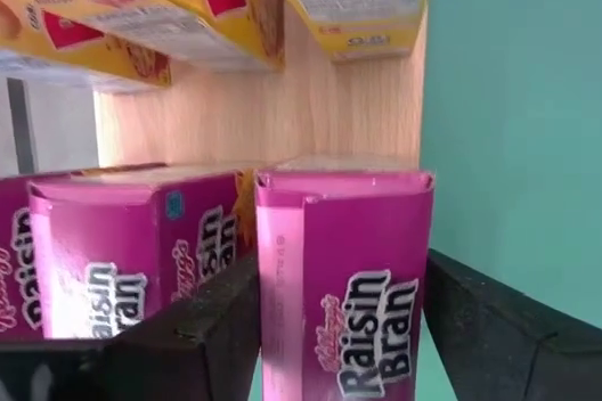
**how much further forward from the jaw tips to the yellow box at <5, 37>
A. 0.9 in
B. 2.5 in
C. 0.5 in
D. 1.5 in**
D

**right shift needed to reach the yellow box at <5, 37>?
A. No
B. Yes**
A

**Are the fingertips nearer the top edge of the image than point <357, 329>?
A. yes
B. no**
A

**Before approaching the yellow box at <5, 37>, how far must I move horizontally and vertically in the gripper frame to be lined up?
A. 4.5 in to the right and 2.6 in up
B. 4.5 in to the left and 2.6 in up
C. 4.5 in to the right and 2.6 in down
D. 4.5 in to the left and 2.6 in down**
B

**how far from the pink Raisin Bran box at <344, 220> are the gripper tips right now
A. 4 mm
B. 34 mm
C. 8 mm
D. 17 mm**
B

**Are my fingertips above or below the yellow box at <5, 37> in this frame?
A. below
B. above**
A

